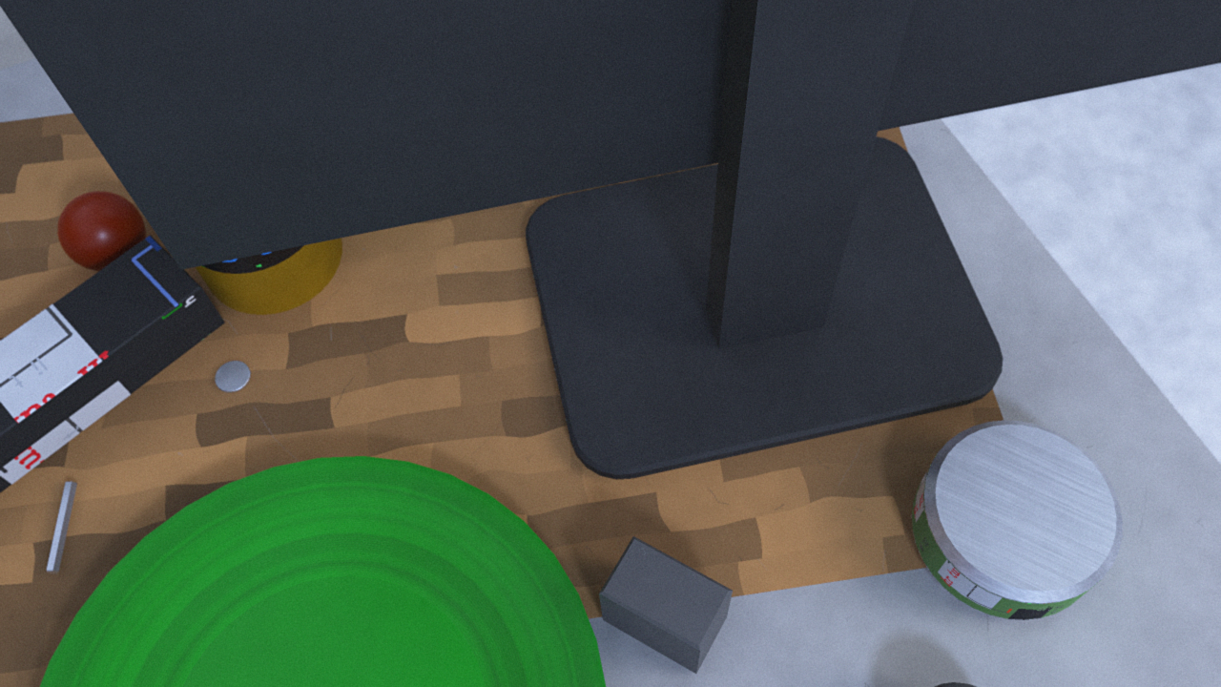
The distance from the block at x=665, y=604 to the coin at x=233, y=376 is 25.8 cm.
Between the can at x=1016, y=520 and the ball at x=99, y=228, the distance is 46.9 cm.
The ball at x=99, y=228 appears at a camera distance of 56.0 cm.
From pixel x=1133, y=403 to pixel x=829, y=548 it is 17.3 cm.
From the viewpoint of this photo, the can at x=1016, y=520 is 47.1 cm away.
